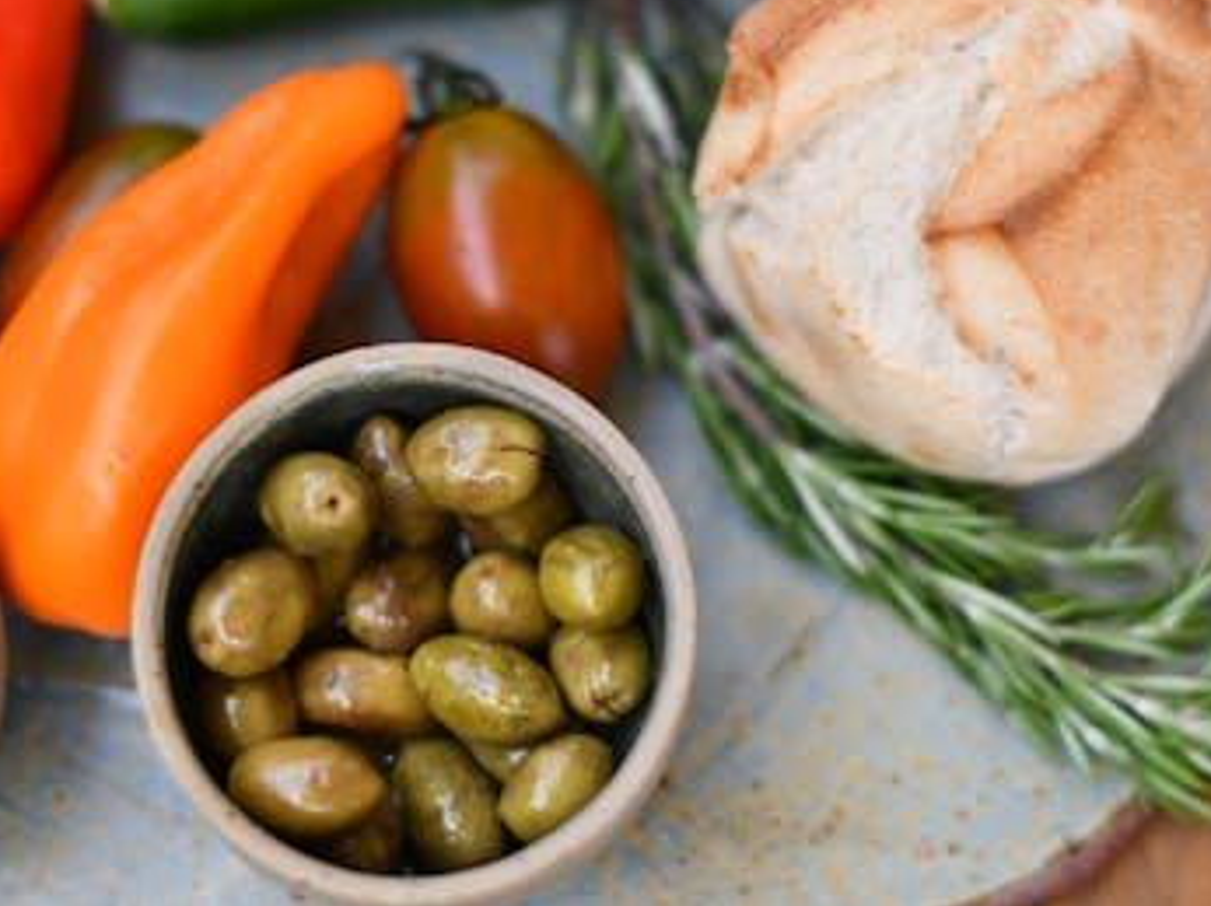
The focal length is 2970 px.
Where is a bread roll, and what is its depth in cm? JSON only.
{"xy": [995, 176], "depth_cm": 46.7}
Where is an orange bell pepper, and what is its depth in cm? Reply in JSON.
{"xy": [166, 337], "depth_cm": 46.4}
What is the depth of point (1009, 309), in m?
0.464
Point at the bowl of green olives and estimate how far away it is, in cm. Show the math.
Location: (414, 631)
Edges: (337, 358), (498, 904)
Span in the image = √((498 - 337)² + (904 - 358)²) = 569 px
True span ≈ 8.6 cm
Distance from the camera = focal length · true span / span in the image = 2970 · 8.6 / 569 = 44.9 cm
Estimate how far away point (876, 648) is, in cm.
49.9
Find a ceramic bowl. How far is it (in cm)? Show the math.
Location: (236, 526)
Edges: (201, 449), (656, 785)
Span in the image = √((656 - 201)² + (785 - 449)²) = 566 px
True span ≈ 8.6 cm
Distance from the camera = focal length · true span / span in the image = 2970 · 8.6 / 566 = 45.1 cm
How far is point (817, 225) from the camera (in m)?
0.476
